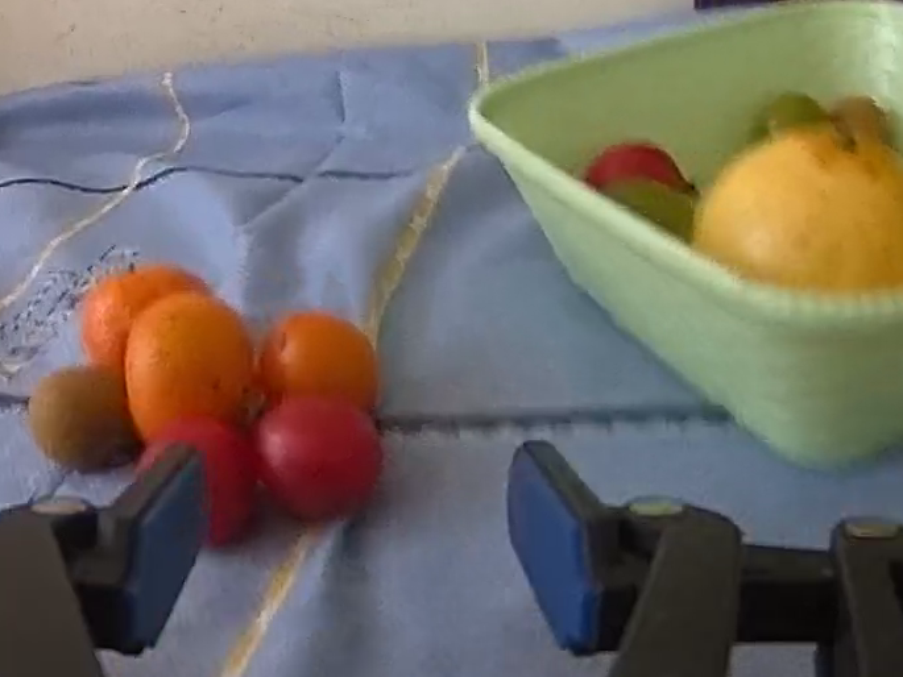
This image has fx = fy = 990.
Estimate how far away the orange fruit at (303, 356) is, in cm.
23.5
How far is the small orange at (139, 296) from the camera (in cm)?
28.4
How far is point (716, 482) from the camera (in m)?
0.200
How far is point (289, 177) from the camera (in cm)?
41.4
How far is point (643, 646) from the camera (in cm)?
6.9
